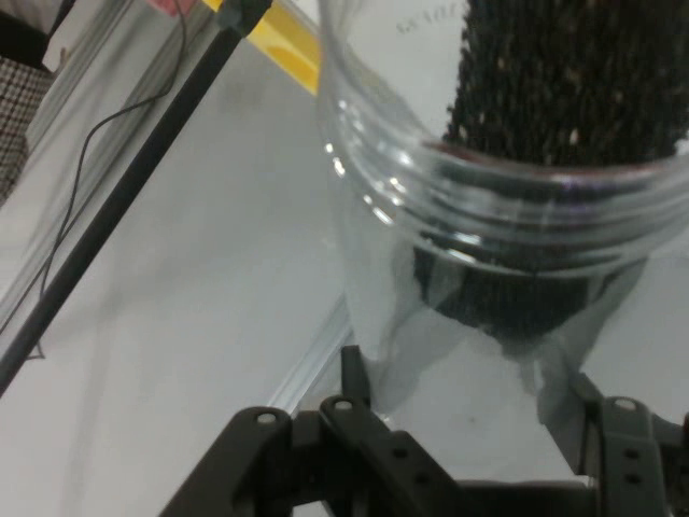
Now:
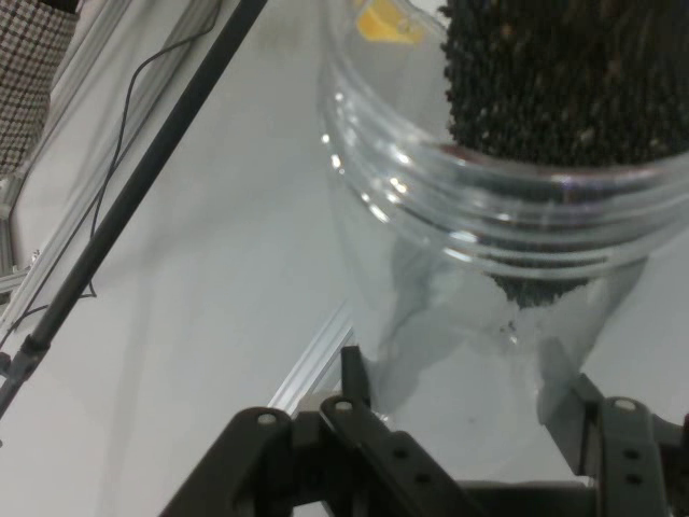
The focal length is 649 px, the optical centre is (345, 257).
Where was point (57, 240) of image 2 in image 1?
[9, 298]
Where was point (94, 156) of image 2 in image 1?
[50, 212]
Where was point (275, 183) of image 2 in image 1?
[233, 240]
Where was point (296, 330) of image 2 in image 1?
[253, 390]
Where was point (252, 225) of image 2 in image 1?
[210, 283]
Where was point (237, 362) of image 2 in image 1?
[191, 424]
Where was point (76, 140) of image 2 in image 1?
[33, 196]
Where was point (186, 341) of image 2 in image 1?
[139, 403]
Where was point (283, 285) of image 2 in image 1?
[240, 344]
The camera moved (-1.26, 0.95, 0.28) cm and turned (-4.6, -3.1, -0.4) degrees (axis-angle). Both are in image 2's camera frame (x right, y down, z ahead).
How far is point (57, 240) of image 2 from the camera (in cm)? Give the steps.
In image 1: (9, 298)
Lens distortion: small
Corrected for the turn = (9, 298) rotated by (4.6, 3.1, 0.4) degrees = (53, 243)
Disparity in x = 53 - 57 = -4 px, too small to triangulate
Depth by eye: about 193.6 cm
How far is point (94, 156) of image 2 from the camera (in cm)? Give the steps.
In image 1: (50, 212)
Lens distortion: small
Corrected for the turn = (50, 212) rotated by (4.6, 3.1, 0.4) degrees = (90, 159)
Disparity in x = 90 - 94 = -4 px, too small to triangulate
Depth by eye: about 209.5 cm
